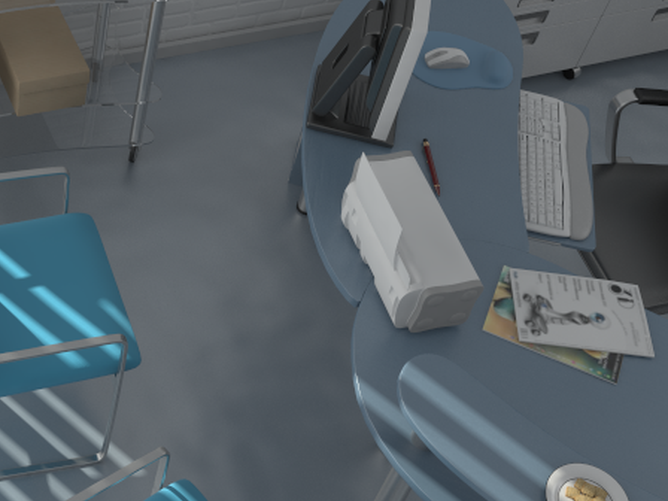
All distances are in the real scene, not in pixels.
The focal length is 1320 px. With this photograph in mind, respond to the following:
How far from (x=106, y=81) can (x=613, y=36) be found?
1.81 m

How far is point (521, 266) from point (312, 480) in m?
0.83

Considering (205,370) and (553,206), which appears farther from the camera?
(205,370)

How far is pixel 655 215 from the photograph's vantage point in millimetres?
3721

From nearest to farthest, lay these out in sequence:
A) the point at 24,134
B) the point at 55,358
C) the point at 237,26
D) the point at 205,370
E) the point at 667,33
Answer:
the point at 55,358 < the point at 205,370 < the point at 24,134 < the point at 237,26 < the point at 667,33

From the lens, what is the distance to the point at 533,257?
10.1 ft

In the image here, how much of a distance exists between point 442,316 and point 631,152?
1928 mm

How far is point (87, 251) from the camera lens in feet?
10.6

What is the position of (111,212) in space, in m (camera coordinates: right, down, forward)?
(-0.65, -0.11, 3.86)

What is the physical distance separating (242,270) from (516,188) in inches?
37.8

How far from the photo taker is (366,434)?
11.7ft

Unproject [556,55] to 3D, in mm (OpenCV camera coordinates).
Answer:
(733, -645, 4561)

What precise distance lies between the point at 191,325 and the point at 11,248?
0.66 m

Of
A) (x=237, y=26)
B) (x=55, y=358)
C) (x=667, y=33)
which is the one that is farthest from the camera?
(x=667, y=33)

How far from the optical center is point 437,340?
112 inches

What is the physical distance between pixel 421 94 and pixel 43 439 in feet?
4.23

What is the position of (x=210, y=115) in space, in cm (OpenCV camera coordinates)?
(-39, -43, 420)

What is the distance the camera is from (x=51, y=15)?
3703mm

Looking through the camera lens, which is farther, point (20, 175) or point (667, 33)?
point (667, 33)

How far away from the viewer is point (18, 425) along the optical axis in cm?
333

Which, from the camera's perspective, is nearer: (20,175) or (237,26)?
(20,175)

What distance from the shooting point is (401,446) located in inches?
104

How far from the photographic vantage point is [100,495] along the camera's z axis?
3.26 meters
